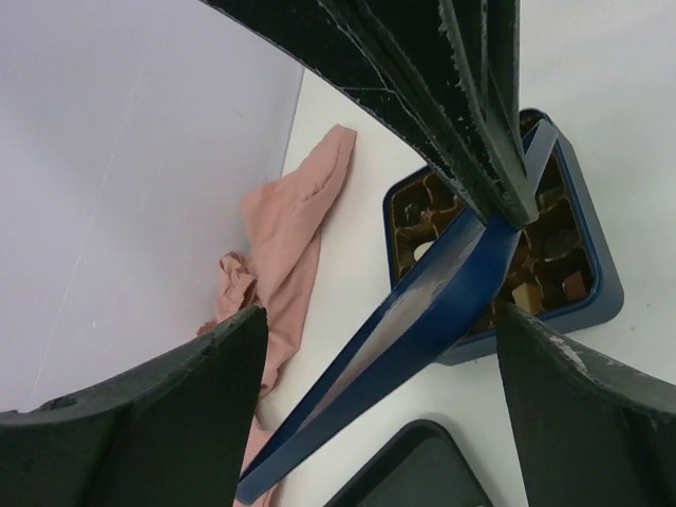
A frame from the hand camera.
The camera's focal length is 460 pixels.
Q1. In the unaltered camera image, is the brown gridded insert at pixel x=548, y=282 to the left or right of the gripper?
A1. right

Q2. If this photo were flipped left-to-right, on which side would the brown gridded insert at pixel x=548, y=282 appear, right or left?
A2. left

